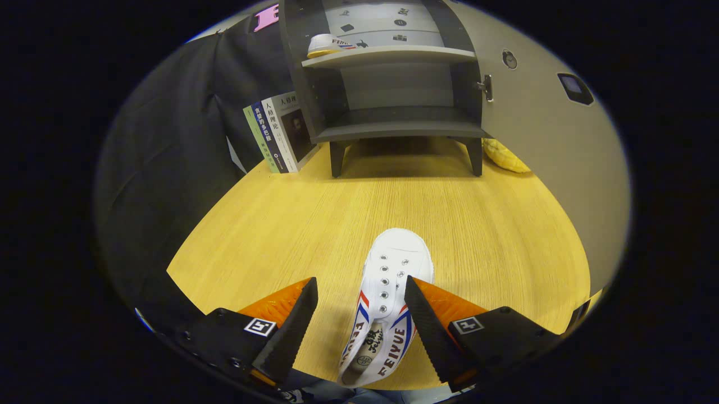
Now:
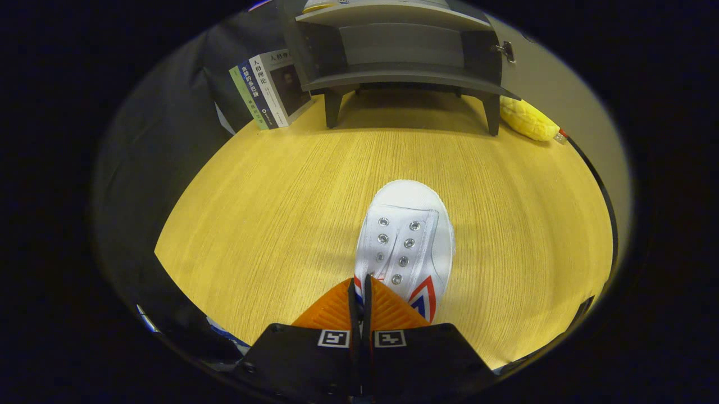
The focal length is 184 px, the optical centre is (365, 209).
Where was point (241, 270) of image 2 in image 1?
[260, 295]
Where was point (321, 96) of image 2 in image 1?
[326, 143]
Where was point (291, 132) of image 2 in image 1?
[300, 179]
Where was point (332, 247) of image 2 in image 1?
[338, 278]
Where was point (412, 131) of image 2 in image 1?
[404, 180]
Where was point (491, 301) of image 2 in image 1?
hidden
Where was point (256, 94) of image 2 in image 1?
[269, 138]
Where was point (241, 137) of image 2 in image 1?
[253, 177]
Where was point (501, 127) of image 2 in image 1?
[485, 165]
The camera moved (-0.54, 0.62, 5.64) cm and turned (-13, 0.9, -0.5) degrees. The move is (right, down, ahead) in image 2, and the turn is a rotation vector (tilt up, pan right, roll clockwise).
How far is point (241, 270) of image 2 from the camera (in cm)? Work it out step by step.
In image 1: (260, 295)
Lens distortion: too large to triangulate
Estimated depth ≈ 18.3 cm
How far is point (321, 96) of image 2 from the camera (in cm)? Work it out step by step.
In image 1: (326, 143)
Lens distortion: too large to triangulate
Estimated depth ≈ 44.7 cm
